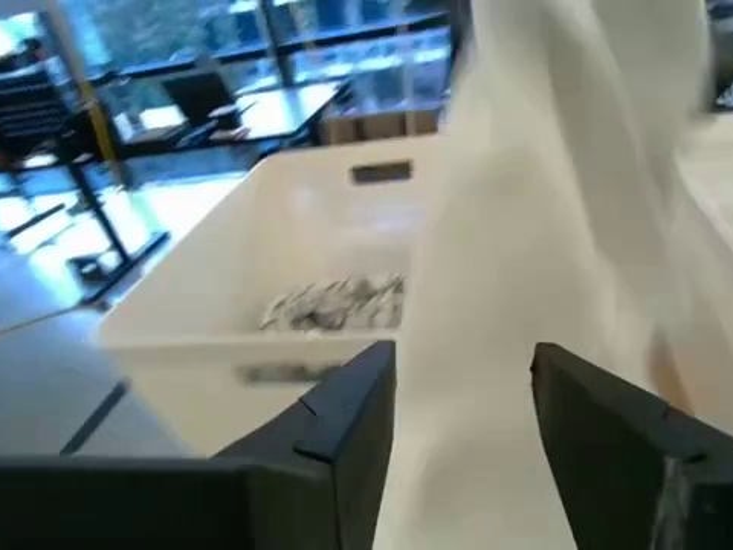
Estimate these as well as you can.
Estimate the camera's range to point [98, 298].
approximately 272.6 cm
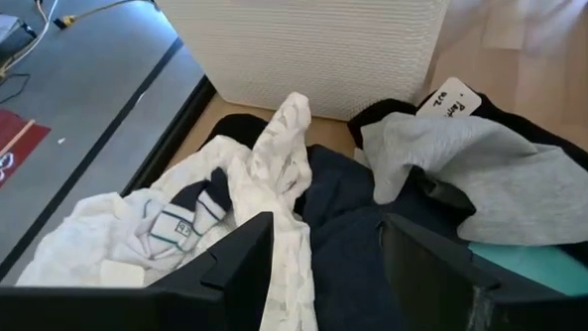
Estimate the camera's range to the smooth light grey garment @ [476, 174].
approximately 21.2 cm
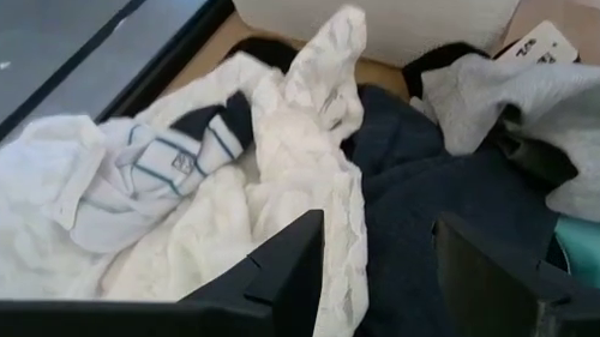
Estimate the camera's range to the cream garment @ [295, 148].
approximately 20.4 cm
